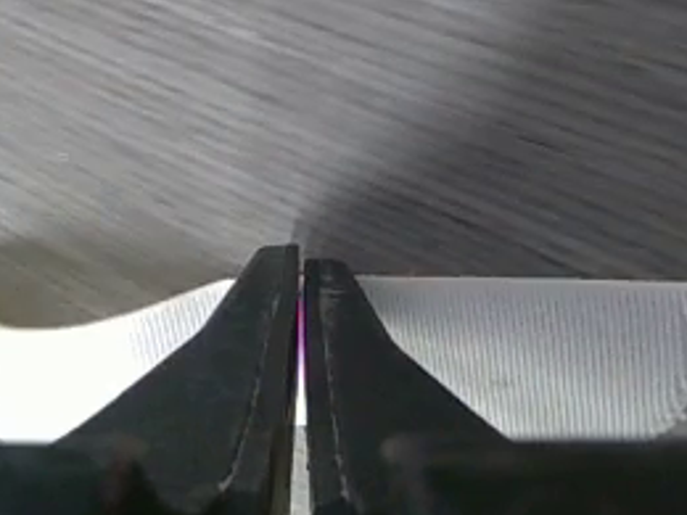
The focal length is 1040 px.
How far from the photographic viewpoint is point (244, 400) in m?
0.093

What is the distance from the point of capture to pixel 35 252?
0.185 meters

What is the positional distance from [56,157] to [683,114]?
10.4 centimetres

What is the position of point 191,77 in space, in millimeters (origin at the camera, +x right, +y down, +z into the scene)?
(-22, -26, 150)

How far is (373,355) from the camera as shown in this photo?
10.6 centimetres

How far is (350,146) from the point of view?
0.139 meters

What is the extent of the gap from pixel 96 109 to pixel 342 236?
0.155ft

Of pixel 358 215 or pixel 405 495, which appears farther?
pixel 358 215

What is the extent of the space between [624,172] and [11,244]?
0.115 m

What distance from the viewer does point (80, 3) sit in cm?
15.6

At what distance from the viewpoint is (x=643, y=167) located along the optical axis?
0.391 ft

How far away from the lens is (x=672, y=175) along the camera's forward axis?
11.8cm

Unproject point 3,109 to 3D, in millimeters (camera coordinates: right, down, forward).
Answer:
(-58, -26, 175)

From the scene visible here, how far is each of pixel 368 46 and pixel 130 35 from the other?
0.042 meters

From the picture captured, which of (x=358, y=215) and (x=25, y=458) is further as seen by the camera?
(x=358, y=215)

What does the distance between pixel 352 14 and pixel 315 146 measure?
2.0 cm

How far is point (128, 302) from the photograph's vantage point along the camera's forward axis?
176 mm

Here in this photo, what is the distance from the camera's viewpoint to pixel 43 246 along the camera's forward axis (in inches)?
7.19

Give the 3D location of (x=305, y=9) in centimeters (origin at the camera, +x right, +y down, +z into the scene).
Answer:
(-0.5, -3.3, 13.5)
